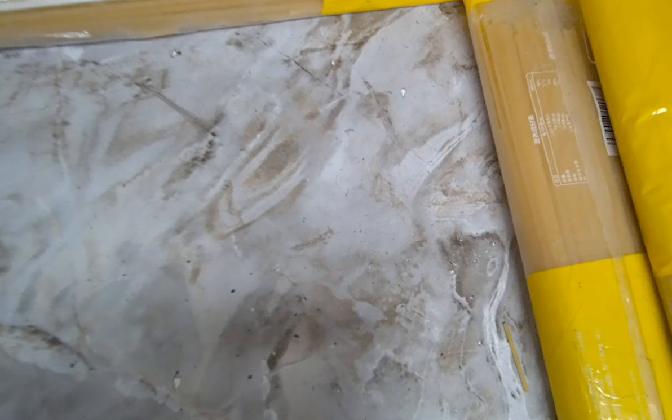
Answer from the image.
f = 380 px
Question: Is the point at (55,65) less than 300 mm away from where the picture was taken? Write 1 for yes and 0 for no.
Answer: 1

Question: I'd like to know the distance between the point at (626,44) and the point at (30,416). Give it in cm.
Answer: 27 cm

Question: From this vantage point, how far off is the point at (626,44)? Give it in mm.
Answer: 167 mm

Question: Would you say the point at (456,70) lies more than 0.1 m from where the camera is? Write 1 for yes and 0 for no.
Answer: 1

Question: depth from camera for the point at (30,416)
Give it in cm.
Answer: 13 cm

